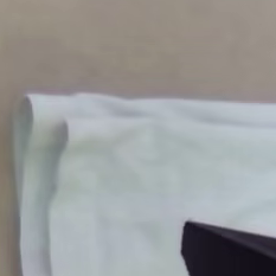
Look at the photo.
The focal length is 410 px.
**Question:** How much farther than the surface at 257,261 is the surface at 178,247 from the camera, in inches? Round it.
**Answer:** 5in

**Question:** How far is the surface at 32,257 from where the picture was taken, in inches? Round it.
**Answer:** 7in

**Question:** How far from the surface at 220,204 is the surface at 32,257, in inches? Round it.
**Answer:** 4in

**Question:** Quick one: how much further out is the surface at 120,189 than the surface at 220,263, in inches? Round it.
**Answer:** 4in

